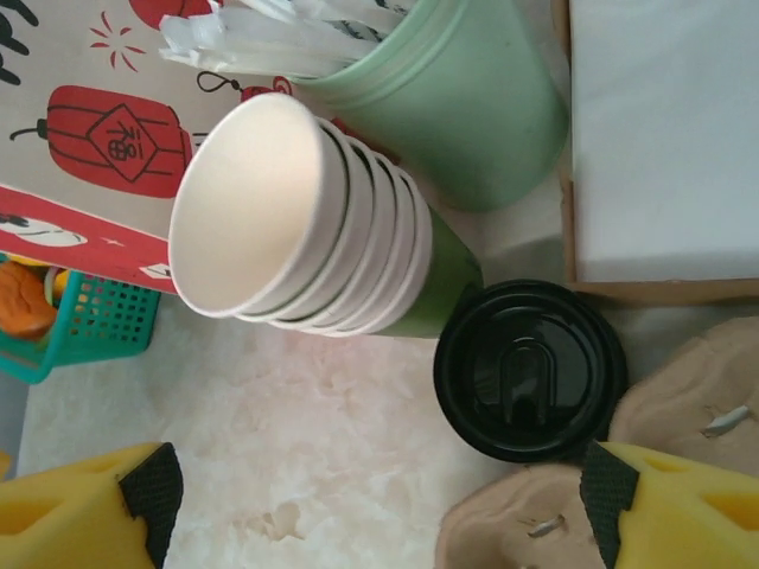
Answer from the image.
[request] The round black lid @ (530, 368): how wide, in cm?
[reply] Approx. 8.9 cm
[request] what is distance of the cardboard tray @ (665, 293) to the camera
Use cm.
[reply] Approx. 21.0 cm
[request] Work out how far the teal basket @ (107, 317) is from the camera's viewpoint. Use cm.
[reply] Approx. 45.9 cm
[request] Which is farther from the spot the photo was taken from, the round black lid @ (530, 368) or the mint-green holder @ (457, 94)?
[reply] The round black lid
